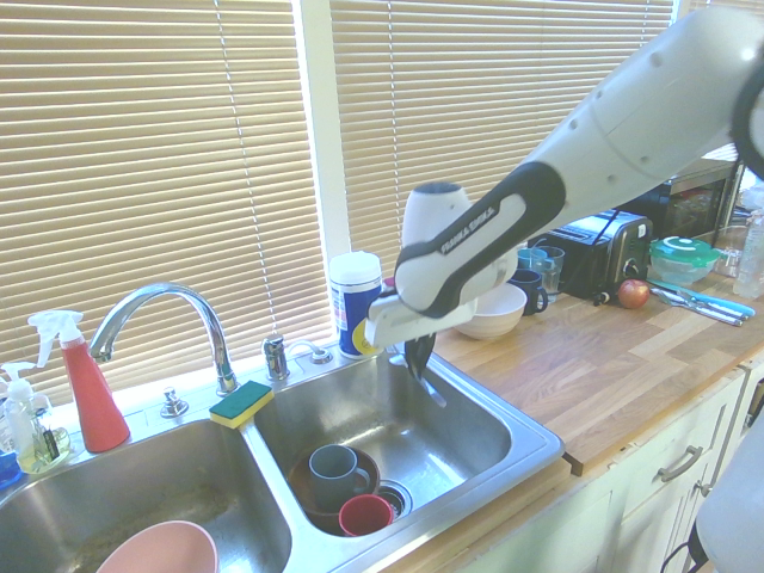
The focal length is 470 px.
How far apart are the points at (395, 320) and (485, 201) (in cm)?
30.0
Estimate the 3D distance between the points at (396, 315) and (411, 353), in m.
0.119
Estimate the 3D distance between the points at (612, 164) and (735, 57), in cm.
10.8
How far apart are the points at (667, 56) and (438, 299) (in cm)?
31.2
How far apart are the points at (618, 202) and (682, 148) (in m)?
0.073
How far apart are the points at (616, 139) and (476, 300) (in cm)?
41.1
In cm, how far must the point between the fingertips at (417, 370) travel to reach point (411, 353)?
4.5
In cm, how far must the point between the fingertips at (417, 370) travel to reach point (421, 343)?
7.3
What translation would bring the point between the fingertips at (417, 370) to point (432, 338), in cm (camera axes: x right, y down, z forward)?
2.4, -6.2, -4.0
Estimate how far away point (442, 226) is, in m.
0.645
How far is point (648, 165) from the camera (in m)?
0.413
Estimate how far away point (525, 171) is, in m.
0.445
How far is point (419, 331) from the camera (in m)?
0.764
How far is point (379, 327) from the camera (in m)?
0.717
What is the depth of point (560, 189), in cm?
43.2
